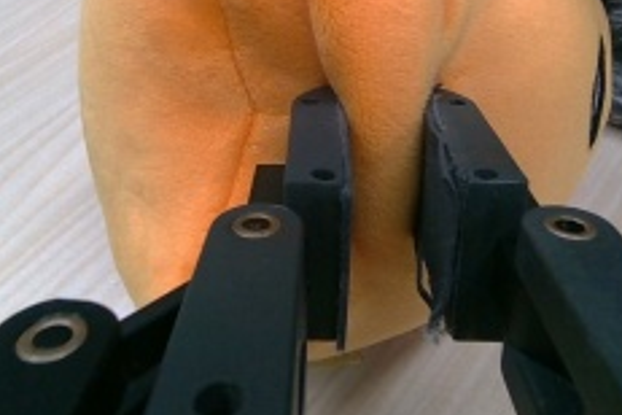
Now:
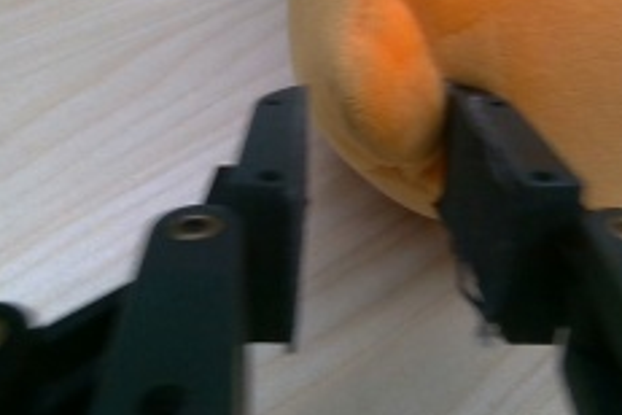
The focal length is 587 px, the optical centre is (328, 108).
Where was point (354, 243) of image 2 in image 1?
hidden
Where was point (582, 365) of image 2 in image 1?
on the gripper
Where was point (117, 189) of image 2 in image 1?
out of view
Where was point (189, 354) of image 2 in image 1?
on the gripper
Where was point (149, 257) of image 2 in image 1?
on the gripper
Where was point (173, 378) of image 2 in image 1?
on the gripper
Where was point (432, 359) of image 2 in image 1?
out of view
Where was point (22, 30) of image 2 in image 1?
out of view
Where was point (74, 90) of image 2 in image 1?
out of view
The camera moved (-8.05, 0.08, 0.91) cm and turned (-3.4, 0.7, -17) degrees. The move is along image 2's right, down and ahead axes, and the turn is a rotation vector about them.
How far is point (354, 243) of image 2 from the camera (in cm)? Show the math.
Same point in image 1: hidden, so can't triangulate
Estimated depth ≈ 15.9 cm
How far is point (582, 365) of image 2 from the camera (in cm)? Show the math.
Same point in image 1: it moves with the camera, so can't triangulate
Estimated depth ≈ 7.0 cm
